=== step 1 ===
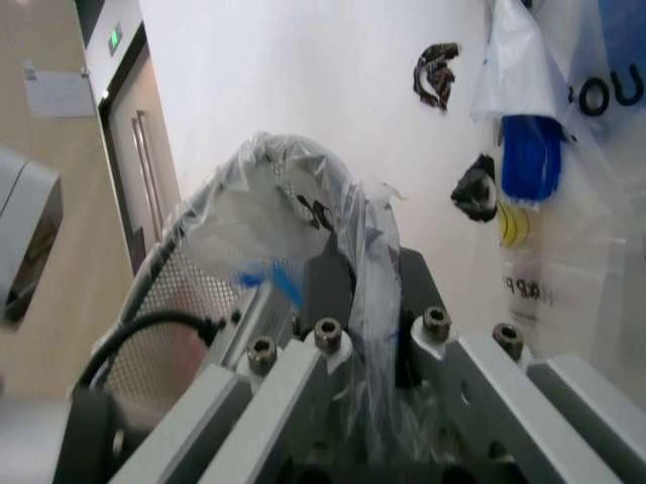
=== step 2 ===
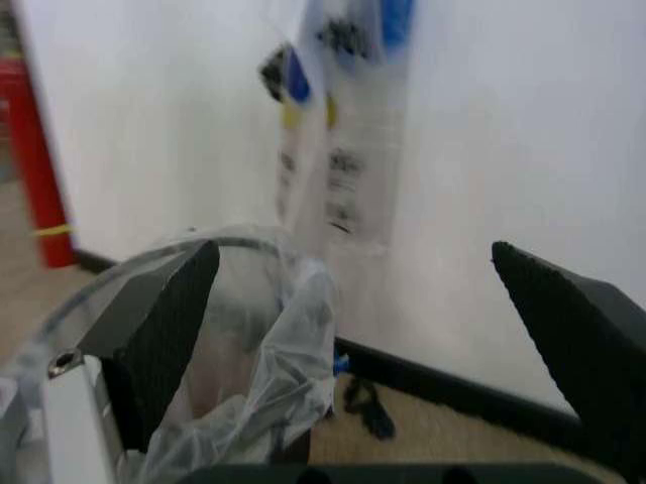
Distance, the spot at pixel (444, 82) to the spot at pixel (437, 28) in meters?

0.050 m

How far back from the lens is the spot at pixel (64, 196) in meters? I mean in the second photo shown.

0.908 m

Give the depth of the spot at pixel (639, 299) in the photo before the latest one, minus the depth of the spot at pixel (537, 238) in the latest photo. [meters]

-0.153 m

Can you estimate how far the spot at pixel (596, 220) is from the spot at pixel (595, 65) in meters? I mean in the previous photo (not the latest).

0.131 m

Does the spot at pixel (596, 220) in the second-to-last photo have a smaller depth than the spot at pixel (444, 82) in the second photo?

yes

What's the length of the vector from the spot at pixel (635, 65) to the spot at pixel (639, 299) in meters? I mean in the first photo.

0.162 m

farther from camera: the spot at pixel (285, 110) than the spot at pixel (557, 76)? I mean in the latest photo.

yes

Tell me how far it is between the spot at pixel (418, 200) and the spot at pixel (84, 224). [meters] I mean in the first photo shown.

2.028 m

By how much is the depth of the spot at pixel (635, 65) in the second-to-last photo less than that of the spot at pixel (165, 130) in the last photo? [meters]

0.369 m

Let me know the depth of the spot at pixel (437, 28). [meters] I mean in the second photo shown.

0.416 m

